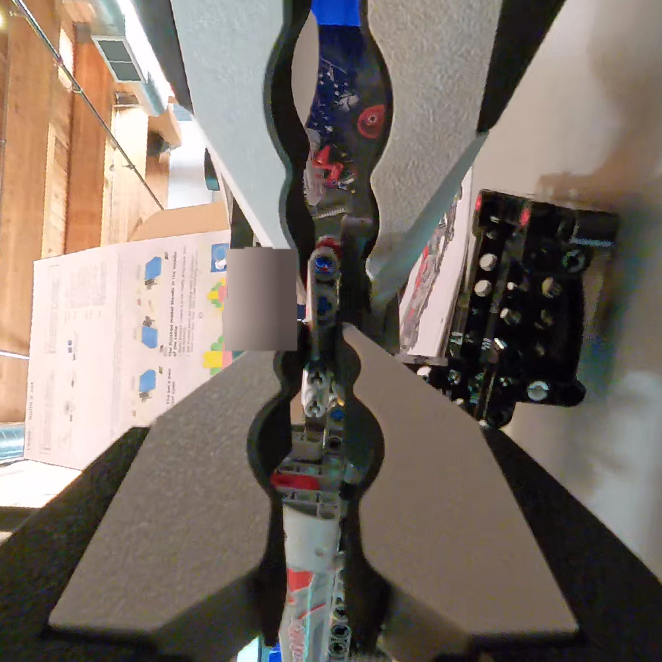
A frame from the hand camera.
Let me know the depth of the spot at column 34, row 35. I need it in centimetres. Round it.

488

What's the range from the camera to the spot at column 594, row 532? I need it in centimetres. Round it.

8

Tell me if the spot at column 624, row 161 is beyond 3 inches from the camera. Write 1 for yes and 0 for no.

1

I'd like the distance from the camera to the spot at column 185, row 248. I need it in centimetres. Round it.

61

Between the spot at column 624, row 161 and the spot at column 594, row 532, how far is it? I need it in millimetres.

97

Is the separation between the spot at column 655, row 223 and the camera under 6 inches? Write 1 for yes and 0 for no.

1

